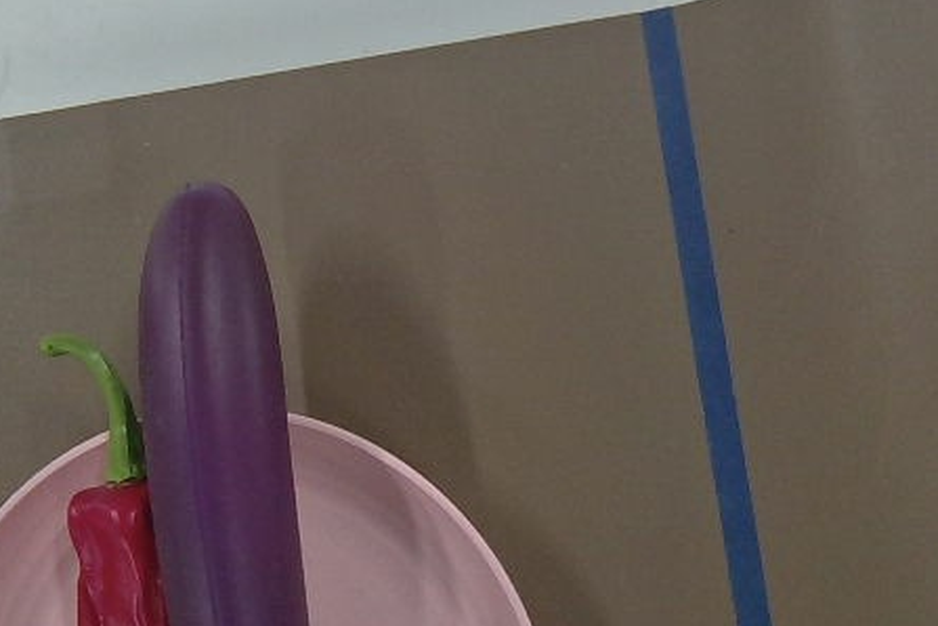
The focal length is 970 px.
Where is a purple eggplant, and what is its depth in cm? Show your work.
Location: (212, 385)
Edges: (156, 520), (295, 504)
Apparent size = √((295 - 156)² + (520 - 504)²) = 140 px
Physical size ≈ 3.9 cm
Distance from the camera = focal length × physical size / apparent size = 970 × 3.9 / 140 = 27.0 cm
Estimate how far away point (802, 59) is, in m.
0.31
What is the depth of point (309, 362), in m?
0.33
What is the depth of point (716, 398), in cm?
31.0
